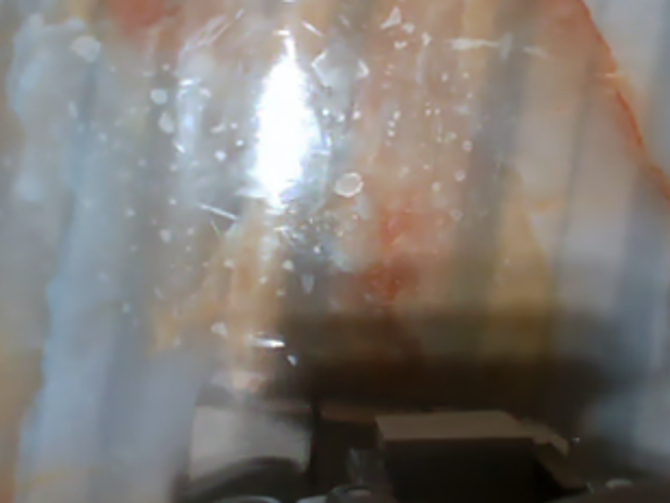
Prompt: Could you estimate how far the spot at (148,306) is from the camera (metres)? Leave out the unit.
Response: 0.269

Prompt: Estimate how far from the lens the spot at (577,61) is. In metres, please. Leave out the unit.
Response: 0.273

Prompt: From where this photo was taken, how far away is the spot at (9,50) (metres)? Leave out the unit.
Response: 0.265

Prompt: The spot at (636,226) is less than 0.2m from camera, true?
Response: no

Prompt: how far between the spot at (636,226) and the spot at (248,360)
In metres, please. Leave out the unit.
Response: 0.113

